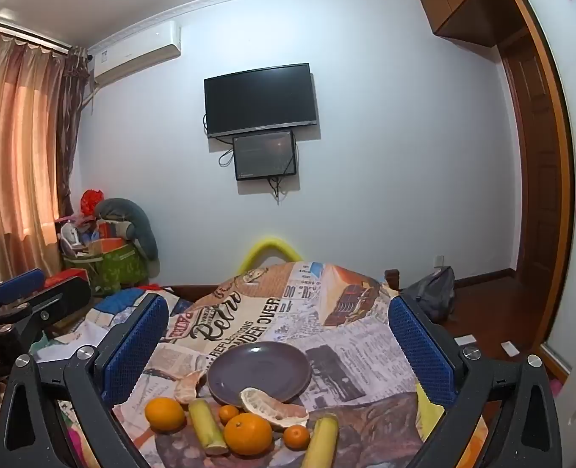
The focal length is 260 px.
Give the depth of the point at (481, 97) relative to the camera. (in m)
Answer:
1.46
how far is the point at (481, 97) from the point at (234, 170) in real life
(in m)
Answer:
2.06
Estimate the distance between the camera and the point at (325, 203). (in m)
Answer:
1.72
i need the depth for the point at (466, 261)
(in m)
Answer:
1.76
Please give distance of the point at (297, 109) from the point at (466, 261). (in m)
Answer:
1.73
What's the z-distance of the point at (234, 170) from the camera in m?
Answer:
1.71
